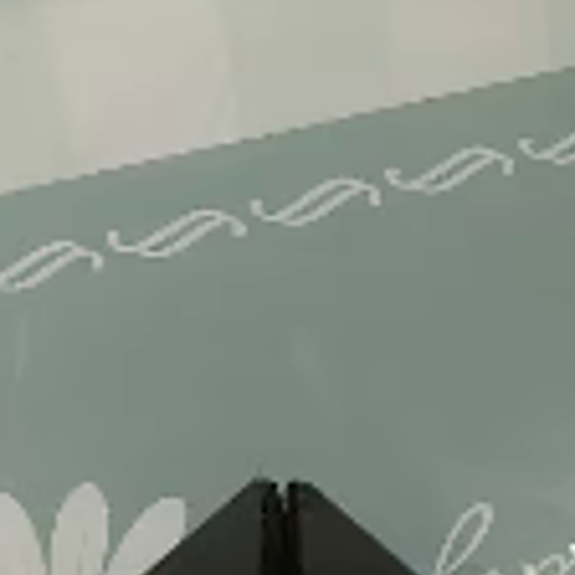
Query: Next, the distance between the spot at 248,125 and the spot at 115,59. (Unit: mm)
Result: 35
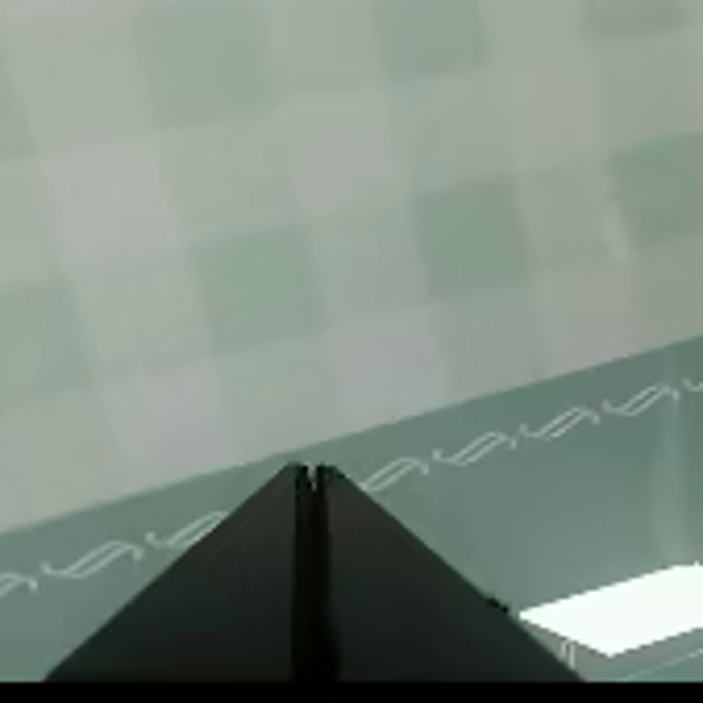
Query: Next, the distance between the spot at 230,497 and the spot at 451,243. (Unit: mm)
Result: 117
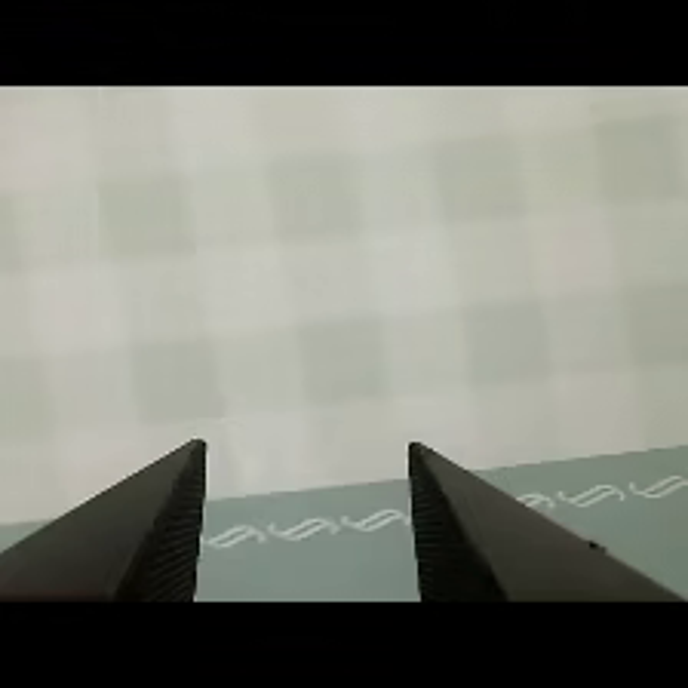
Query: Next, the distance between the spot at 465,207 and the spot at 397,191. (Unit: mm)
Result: 33
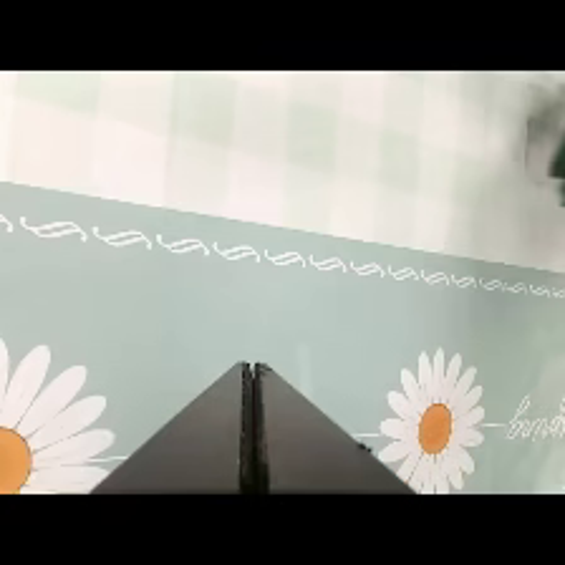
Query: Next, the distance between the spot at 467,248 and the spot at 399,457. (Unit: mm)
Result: 168
